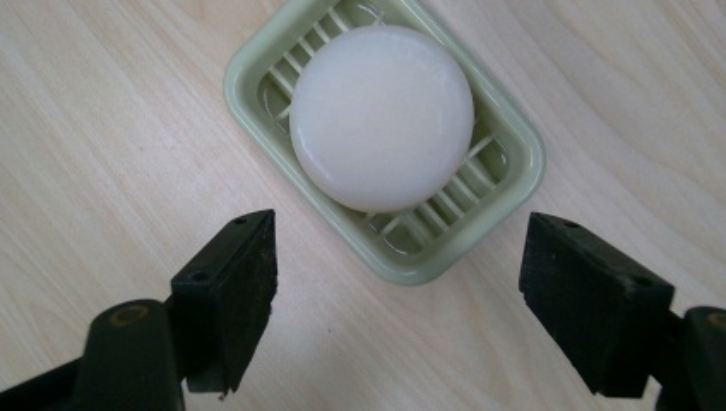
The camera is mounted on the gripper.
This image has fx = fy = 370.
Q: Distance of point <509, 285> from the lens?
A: 17.9 cm
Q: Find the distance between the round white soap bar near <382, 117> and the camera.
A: 12.6 cm
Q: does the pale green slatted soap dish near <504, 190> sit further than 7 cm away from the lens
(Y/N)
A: Y
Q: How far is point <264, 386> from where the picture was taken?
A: 19.4 cm
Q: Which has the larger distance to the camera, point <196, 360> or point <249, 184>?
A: Point <249, 184>
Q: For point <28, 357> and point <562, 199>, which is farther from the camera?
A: Point <28, 357>
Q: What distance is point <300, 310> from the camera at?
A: 18.9 cm
